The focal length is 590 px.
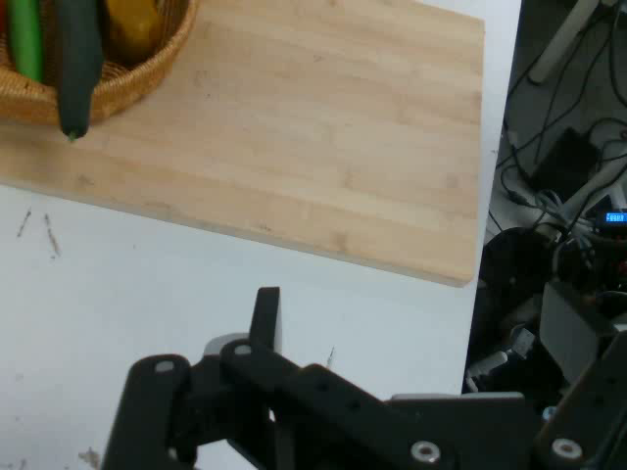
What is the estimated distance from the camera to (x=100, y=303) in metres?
0.50

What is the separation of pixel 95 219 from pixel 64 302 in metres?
0.08

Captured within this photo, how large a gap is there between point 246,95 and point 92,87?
0.19m

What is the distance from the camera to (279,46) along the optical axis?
2.141ft

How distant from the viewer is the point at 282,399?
116 mm

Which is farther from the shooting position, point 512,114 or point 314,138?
point 512,114

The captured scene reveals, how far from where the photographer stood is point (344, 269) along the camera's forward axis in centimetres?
55.8

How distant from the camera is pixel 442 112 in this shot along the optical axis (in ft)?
2.16

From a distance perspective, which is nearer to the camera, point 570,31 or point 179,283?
point 179,283

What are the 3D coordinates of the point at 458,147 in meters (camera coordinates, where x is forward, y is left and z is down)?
(0.641, -0.155, -0.094)

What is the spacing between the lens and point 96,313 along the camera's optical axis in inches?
19.45

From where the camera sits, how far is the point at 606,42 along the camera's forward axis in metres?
1.77

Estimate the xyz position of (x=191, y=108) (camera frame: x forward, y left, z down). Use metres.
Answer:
(0.593, 0.122, -0.126)

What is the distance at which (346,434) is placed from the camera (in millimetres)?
101

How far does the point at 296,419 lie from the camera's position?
4.49 inches

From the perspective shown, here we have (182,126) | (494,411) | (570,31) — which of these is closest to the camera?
(494,411)

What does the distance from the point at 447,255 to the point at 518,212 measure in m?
0.94

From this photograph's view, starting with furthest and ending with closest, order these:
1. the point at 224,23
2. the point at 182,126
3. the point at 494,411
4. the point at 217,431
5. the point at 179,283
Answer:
the point at 224,23, the point at 182,126, the point at 179,283, the point at 217,431, the point at 494,411

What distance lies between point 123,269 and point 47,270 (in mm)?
61

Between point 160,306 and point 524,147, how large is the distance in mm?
1290

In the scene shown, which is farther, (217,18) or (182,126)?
(217,18)

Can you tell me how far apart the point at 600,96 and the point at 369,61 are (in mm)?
1287

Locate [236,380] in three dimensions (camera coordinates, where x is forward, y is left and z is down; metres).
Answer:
(0.130, 0.017, 0.032)
